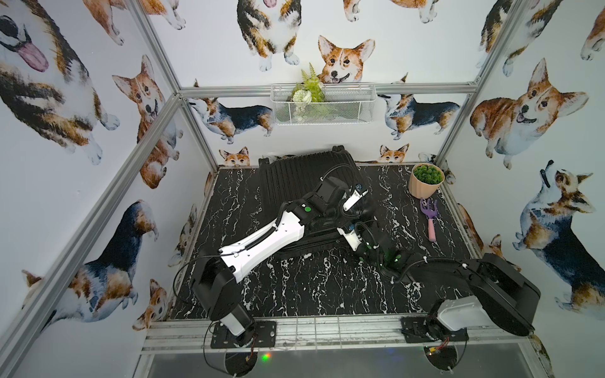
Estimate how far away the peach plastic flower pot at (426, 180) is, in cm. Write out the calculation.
Physical size: about 16.0 cm
Edge pixels: (426, 162), (426, 197)
Apparent size = 197 - 162 = 35 px
Focal length: about 240 px
Distance = focal length * physical size / apparent size = 240 * 16.0 / 35 = 109.7 cm
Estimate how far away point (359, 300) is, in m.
0.818
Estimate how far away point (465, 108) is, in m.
1.015
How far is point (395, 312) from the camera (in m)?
0.796
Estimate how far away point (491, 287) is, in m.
0.441
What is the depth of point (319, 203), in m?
0.597
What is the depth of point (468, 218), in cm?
105.8
